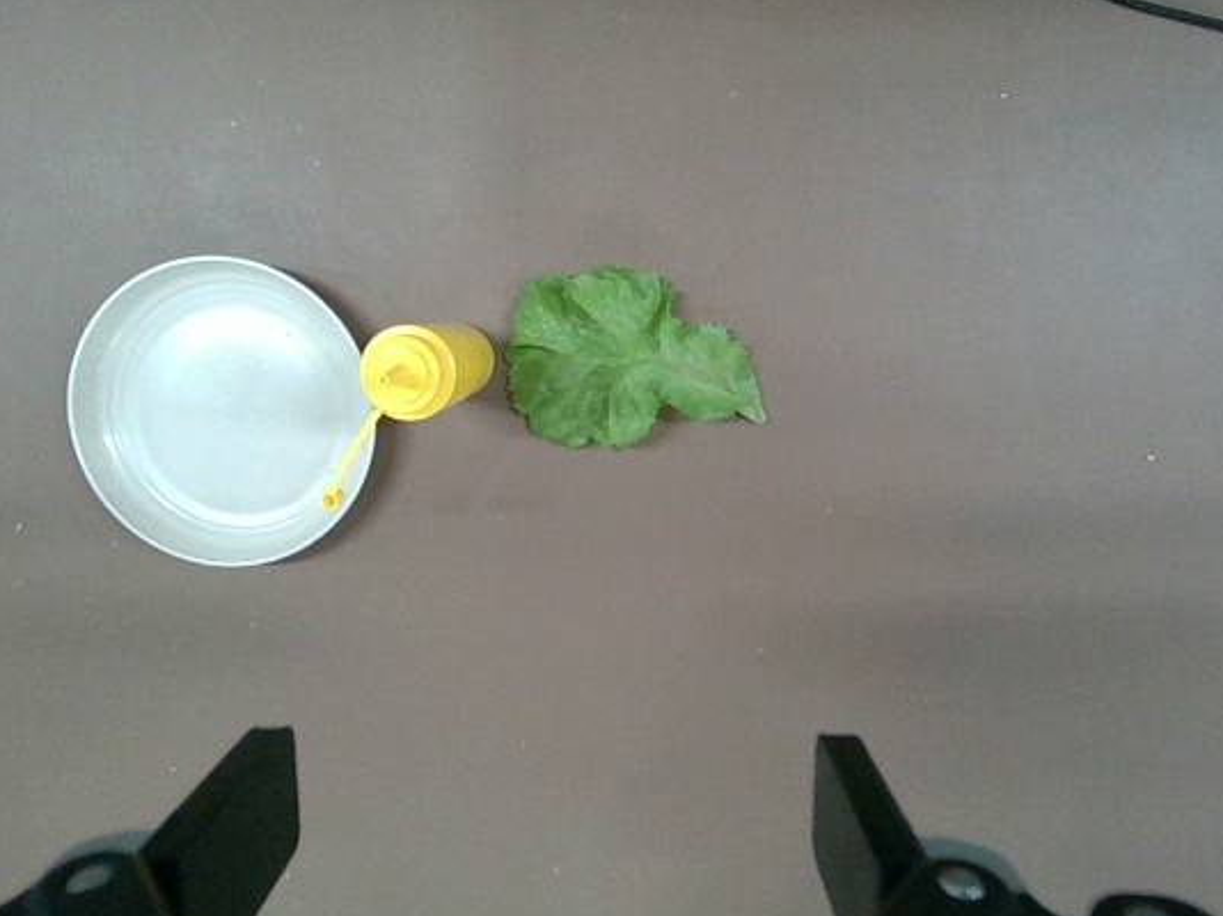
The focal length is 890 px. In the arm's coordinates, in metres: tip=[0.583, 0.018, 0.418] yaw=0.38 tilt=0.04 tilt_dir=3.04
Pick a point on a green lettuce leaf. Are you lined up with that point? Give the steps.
Green lettuce leaf: at (603, 358)
Going straight down, the gripper lands at: (622, 461)
Error right in the image ≈ -0.011 m
Error up in the image ≈ 0.068 m
Image right, in the arm's axes = (cos(yaw), sin(yaw)) = (cos(0.38), sin(0.38)) = (0.929, 0.371)
Image up, in the arm's axes = (-sin(yaw), cos(yaw)) = (-0.371, 0.929)
Move = error right · image right + error up · image up = -0.011 · (0.929, 0.371) + 0.068 · (-0.371, 0.929) = (-0.035, 0.059) m
Target = tip + move = (0.583, 0.018) + (-0.035, 0.059) = (0.548, 0.077) m
Length of the move = √((-0.035)² + 0.059²) = 0.069 m
Lined up (within 0.02 m)? 0.069 ≥ 0.02, so no
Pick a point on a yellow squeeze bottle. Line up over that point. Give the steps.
Yellow squeeze bottle: at (420, 369)
Going straight down, the gripper lands at: (622, 461)
Error right in the image ≈ -0.091 m
Error up in the image ≈ 0.066 m
Image right, in the arm's axes = (cos(yaw), sin(yaw)) = (cos(0.38), sin(0.38)) = (0.929, 0.371)
Image up, in the arm's axes = (-sin(yaw), cos(yaw)) = (-0.371, 0.929)
Move = error right · image right + error up · image up = -0.091 · (0.929, 0.371) + 0.066 · (-0.371, 0.929) = (-0.109, 0.028) m
Target = tip + move = (0.583, 0.018) + (-0.109, 0.028) = (0.474, 0.046) m
Length of the move = √((-0.109)² + 0.028²) = 0.113 m
Lined up already (within 0.02 m)? 0.113 ≥ 0.02, so no
